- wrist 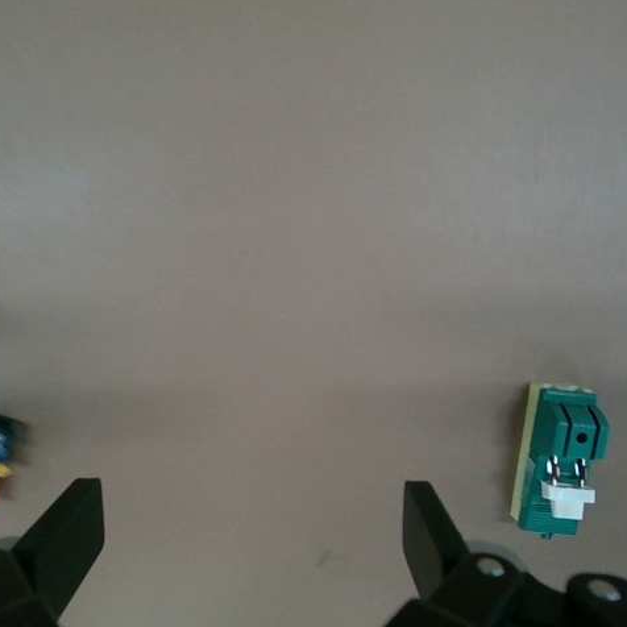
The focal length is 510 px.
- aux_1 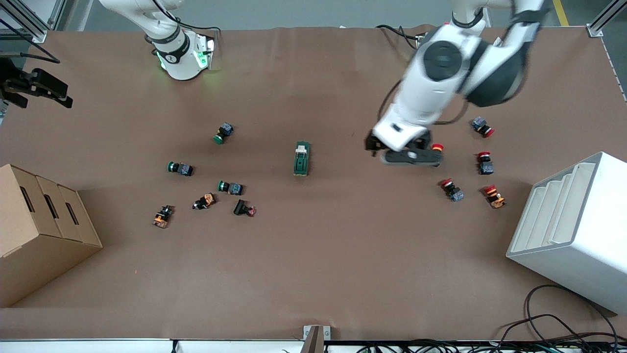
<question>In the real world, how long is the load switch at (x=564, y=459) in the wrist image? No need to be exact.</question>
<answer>5 inches</answer>
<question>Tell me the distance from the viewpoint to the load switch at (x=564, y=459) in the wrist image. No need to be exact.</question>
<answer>16 inches</answer>
